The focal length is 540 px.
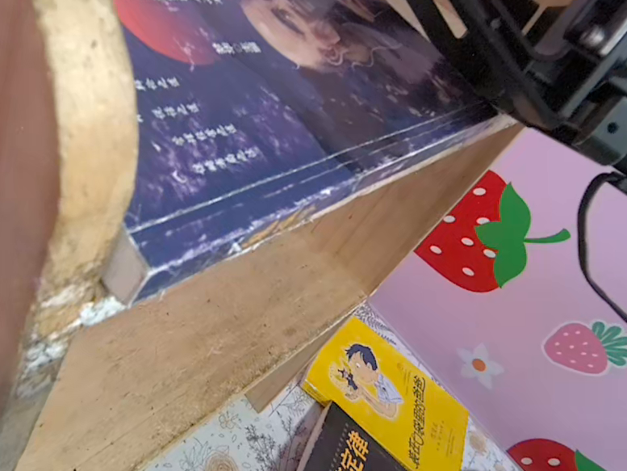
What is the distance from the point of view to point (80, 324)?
97 millimetres

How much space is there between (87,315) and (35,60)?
0.155ft

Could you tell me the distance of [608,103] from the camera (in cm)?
20.9

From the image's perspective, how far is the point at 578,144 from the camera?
0.219m

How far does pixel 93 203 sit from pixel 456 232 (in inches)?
30.71

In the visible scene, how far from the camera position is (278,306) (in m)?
0.428

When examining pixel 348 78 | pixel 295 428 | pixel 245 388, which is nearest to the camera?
pixel 348 78

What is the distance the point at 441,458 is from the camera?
27.99 inches

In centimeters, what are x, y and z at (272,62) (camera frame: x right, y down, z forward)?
(-1.3, -4.9, 16.0)

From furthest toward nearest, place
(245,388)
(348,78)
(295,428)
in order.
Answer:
(295,428) > (245,388) > (348,78)

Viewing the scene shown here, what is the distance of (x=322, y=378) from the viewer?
2.255 feet

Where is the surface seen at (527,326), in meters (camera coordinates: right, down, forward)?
(0.269, 0.108, 0.812)

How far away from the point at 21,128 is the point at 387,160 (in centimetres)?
11.0

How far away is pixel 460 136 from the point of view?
21.7 centimetres

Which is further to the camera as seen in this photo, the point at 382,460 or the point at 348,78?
the point at 382,460

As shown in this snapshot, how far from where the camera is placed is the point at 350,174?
0.145 m

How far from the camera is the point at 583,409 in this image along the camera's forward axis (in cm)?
80.8

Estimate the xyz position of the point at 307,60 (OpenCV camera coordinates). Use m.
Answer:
(-0.003, -0.054, 0.176)

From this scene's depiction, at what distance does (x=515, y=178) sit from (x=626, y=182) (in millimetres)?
538

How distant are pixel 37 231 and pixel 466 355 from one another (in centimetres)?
84.7

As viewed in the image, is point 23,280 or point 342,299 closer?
point 23,280

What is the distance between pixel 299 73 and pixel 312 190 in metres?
0.052

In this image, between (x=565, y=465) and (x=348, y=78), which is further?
(x=565, y=465)
